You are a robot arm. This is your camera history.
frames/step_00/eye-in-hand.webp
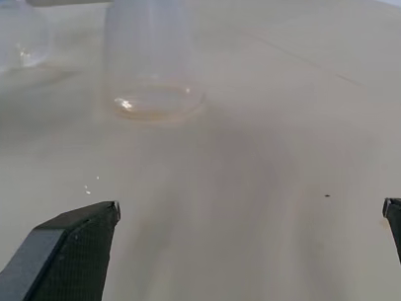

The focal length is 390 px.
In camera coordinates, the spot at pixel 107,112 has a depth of 13 inches.
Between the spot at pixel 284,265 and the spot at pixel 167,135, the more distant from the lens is the spot at pixel 167,135.
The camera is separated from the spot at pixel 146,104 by 14 inches.
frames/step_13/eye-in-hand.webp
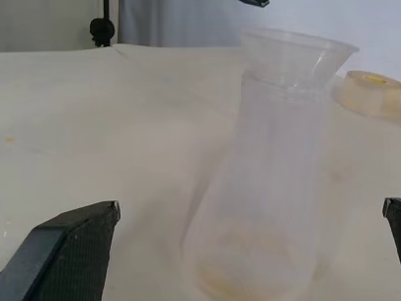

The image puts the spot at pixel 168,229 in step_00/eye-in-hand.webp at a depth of 8 inches.
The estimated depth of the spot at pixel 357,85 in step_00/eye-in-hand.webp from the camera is 16 inches.
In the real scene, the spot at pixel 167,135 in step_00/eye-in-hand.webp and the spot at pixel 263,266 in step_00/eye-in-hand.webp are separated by 6 inches, point to point.
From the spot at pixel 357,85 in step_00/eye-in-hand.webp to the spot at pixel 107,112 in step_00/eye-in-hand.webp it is 10 inches.
